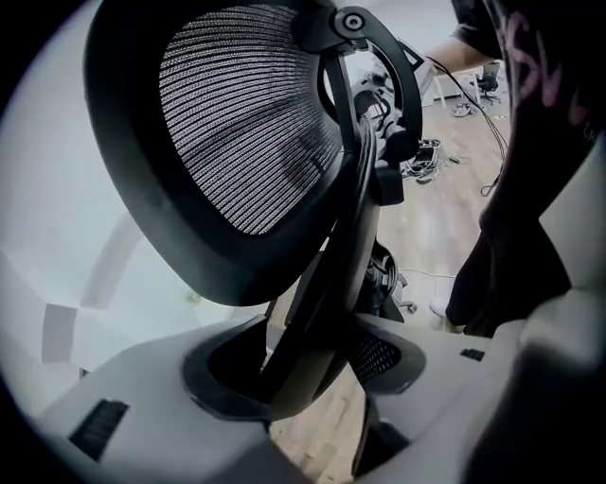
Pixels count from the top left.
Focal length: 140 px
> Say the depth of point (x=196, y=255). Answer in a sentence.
Point (x=196, y=255) appears at a camera distance of 9.0 centimeters.
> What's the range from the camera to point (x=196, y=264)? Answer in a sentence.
Point (x=196, y=264) is at a depth of 9.3 centimeters.
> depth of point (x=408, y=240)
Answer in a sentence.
Seen from the camera, point (x=408, y=240) lies at a depth of 100.4 centimeters.
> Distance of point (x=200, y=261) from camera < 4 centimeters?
No.
